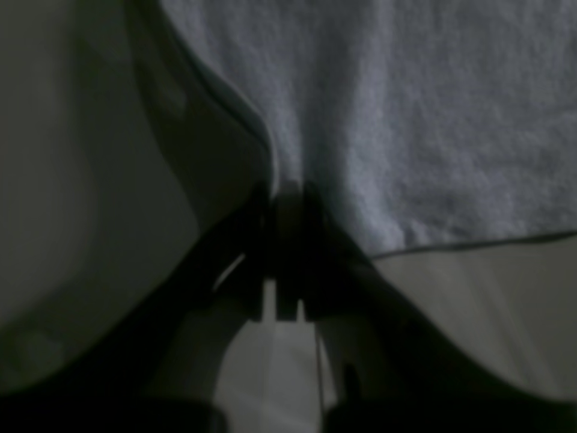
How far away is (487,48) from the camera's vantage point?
14.0 centimetres

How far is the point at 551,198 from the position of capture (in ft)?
0.493

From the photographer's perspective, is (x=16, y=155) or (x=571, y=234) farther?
(x=571, y=234)

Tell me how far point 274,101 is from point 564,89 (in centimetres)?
13.8

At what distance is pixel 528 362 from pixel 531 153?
0.319 feet

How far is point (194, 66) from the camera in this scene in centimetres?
10.7

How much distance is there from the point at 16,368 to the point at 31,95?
85 millimetres

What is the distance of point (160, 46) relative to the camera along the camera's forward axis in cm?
10.7

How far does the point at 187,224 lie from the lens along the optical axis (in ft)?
0.357

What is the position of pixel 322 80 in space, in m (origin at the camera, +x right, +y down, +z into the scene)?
(0.013, -0.050, 0.122)

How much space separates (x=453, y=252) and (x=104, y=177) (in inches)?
5.40

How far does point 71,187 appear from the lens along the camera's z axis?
10.2cm

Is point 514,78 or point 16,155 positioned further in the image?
point 514,78

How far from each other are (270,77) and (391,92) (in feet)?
0.165

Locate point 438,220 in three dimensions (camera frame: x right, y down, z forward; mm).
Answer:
(62, 2, 136)

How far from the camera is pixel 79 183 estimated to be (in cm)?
10.3

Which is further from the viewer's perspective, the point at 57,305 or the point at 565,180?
the point at 565,180

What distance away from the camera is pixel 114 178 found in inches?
4.14

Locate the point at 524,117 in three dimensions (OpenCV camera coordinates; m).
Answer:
(0.105, -0.044, 0.146)

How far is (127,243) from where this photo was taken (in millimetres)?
107

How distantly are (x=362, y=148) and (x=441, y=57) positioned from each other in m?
0.055
